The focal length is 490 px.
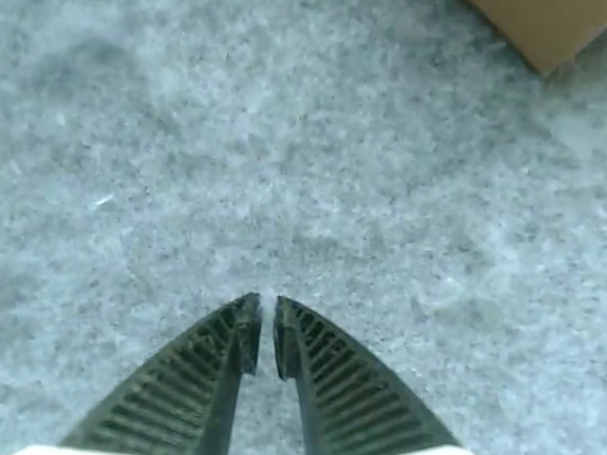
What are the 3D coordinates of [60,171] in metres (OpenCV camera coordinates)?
(-0.071, -0.016, 0.144)

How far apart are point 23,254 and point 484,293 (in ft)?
0.422

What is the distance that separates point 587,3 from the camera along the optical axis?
0.357 ft

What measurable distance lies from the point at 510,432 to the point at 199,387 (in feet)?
0.275

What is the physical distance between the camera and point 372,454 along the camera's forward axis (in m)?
0.077

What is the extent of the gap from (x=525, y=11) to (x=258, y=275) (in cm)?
9.8

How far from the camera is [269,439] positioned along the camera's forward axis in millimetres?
130

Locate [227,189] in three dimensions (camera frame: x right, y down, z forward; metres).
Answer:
(-0.022, -0.011, 0.141)

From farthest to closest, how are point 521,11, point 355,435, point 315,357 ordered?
point 521,11
point 315,357
point 355,435

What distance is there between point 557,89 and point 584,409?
0.283 feet

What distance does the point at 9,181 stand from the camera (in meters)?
0.145

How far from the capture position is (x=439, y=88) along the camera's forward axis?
5.56 inches

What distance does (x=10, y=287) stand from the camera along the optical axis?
0.461 ft

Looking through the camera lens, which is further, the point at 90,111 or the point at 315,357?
the point at 90,111

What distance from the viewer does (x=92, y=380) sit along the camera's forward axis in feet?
0.444

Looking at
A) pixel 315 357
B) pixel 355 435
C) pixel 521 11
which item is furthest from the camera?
pixel 521 11

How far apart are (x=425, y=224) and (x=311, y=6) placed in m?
0.073

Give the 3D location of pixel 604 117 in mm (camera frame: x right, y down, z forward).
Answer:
(83, -31, 137)

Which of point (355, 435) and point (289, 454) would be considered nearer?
point (355, 435)

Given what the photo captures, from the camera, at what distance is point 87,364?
0.447ft

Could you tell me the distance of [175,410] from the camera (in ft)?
0.278

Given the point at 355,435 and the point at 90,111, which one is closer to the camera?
the point at 355,435
